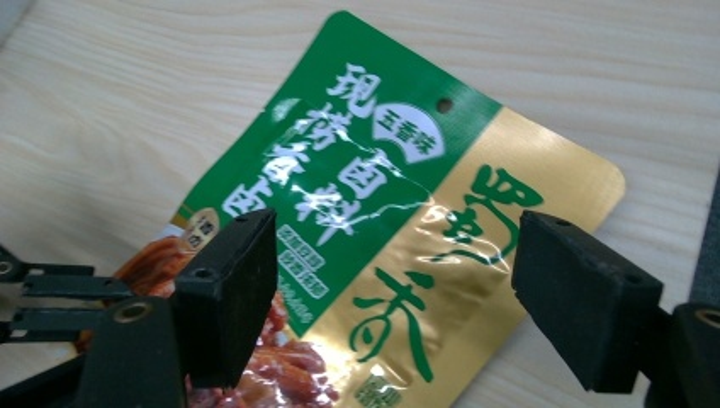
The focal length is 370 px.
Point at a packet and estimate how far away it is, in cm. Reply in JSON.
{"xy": [398, 167], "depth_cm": 17.0}
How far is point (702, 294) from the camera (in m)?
0.139
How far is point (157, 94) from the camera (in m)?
0.234
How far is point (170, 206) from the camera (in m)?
0.203
